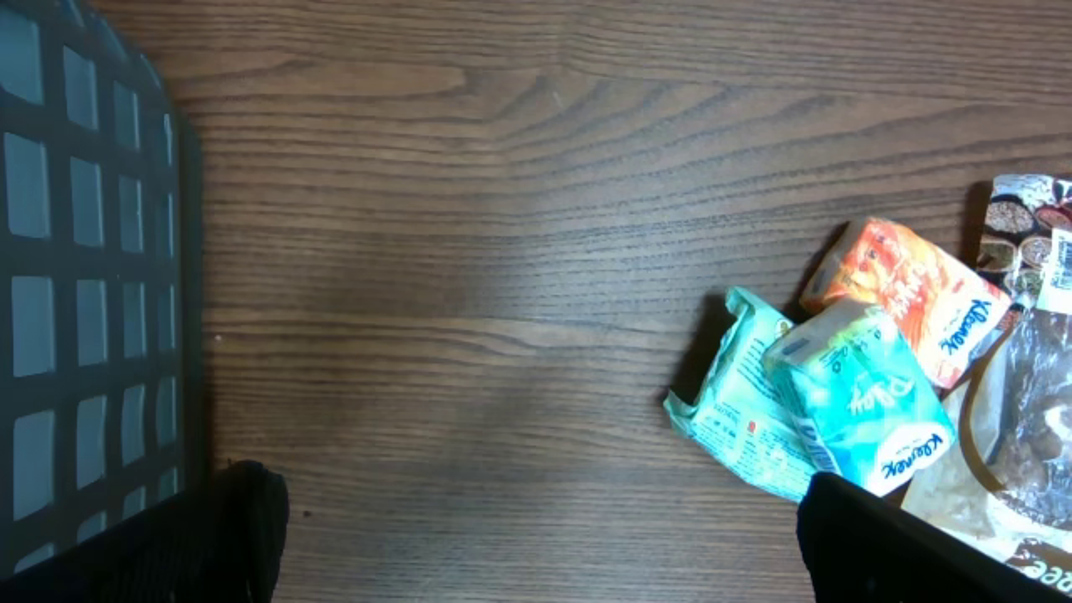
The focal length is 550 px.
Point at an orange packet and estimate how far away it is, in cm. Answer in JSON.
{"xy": [888, 268], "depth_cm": 25.1}
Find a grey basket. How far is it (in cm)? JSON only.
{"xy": [103, 432], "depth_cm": 16.8}
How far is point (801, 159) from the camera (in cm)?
27.4
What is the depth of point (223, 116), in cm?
26.1
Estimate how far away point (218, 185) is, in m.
0.261
